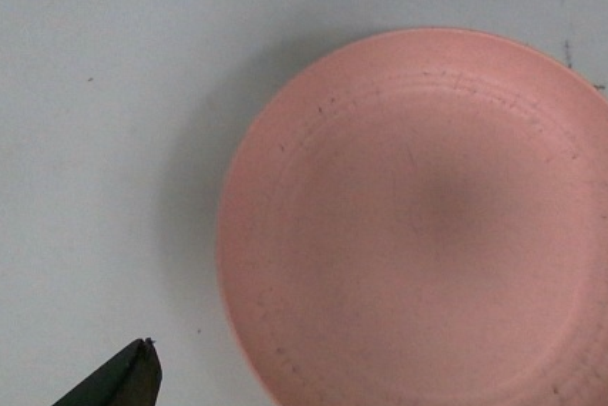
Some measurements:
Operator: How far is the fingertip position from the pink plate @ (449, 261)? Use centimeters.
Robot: Approx. 20.2 cm
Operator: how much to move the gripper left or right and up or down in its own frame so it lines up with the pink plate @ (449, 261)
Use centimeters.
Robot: Right by 5.5 cm and down by 9.5 cm
